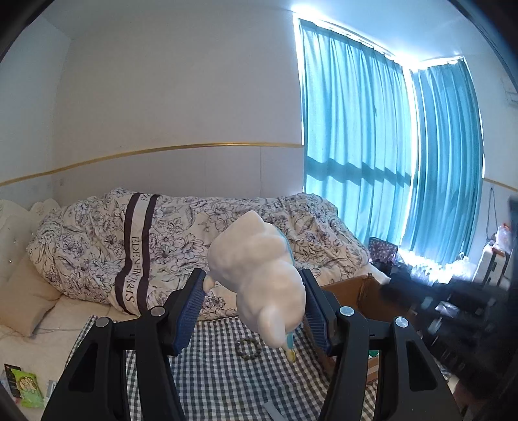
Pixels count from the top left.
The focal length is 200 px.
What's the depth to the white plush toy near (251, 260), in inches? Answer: About 3.6 in from the camera.
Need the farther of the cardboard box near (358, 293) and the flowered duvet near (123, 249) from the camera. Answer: The flowered duvet sits farther back.
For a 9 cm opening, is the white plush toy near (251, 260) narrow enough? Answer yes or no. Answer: yes
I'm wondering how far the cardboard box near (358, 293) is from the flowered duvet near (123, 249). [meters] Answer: My estimate is 0.948 m.
